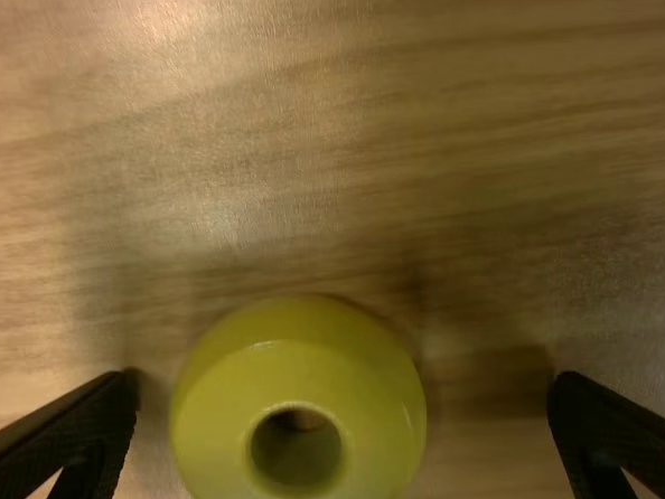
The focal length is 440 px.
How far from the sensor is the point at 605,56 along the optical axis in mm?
76

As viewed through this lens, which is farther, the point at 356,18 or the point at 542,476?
the point at 542,476

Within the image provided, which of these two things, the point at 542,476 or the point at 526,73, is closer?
the point at 526,73

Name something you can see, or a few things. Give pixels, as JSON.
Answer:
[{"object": "yellow ring", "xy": [299, 406]}]

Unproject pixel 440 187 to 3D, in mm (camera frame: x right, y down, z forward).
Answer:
(20, -12, 82)

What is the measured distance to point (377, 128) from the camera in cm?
7.9

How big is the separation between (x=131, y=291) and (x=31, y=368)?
2.9 centimetres

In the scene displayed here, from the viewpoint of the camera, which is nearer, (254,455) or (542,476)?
(254,455)

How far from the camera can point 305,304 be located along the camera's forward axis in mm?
82

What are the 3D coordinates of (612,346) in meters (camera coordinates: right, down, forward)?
(0.058, 0.020, 0.090)

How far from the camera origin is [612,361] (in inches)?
3.57

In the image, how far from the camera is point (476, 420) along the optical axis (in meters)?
0.094

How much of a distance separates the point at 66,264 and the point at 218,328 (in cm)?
3.4

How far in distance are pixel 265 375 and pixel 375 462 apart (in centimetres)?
2.5

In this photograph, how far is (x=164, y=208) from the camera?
0.271ft

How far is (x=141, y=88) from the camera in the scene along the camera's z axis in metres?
0.077

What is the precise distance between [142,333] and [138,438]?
25 millimetres

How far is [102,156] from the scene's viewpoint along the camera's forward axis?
8.0 cm
